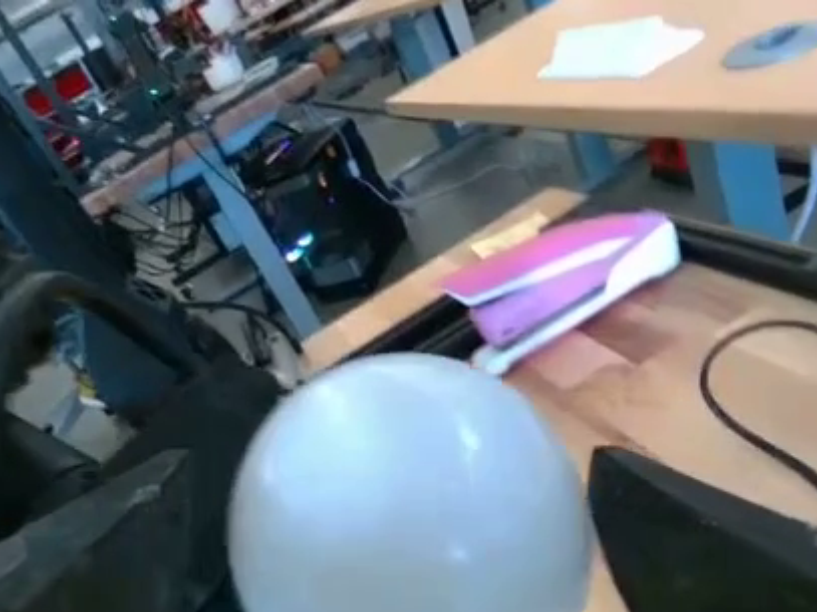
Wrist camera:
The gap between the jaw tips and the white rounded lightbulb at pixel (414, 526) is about 2 cm.
